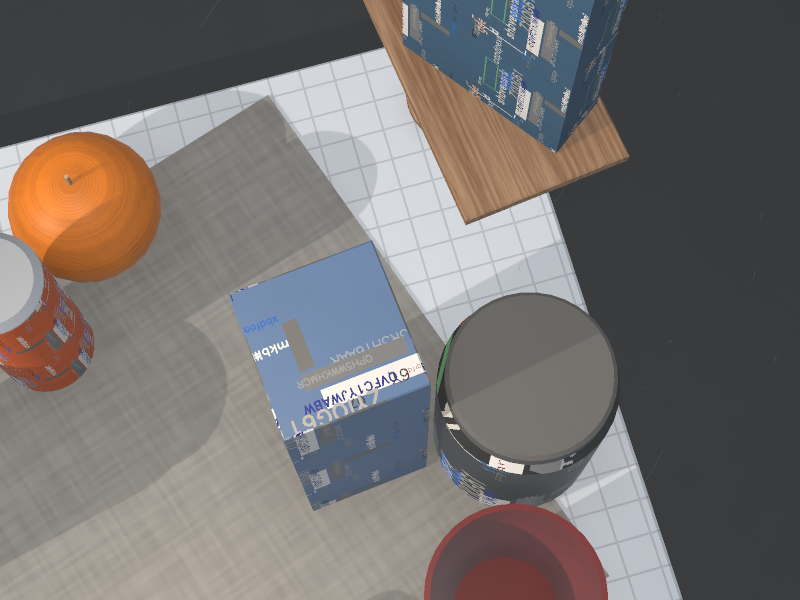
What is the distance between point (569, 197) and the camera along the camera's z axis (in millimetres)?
1869

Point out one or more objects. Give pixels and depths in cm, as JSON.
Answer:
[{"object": "box", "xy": [339, 373], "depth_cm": 65.3}, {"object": "jar", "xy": [523, 399], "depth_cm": 71.8}]

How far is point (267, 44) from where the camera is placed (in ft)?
6.325

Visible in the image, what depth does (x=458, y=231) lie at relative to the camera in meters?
0.893

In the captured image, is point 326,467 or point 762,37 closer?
point 326,467

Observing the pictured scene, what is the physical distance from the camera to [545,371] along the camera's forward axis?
28.41 inches

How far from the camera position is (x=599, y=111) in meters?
0.799

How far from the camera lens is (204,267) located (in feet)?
2.908

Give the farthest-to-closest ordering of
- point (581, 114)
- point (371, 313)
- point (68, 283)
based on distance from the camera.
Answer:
point (68, 283)
point (581, 114)
point (371, 313)

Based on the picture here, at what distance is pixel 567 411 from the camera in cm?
71.6

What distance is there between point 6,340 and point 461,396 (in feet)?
0.746

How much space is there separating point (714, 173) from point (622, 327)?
0.230 m

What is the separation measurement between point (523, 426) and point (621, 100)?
1248 millimetres

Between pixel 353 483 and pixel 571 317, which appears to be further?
pixel 353 483

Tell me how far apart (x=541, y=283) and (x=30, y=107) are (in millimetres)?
1180

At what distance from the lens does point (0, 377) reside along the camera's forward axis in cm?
86.9

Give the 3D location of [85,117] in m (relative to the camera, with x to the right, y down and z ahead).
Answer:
(-0.392, -0.227, 1.902)

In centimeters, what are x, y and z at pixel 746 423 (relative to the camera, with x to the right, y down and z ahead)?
(40.6, 14.5, 179.1)
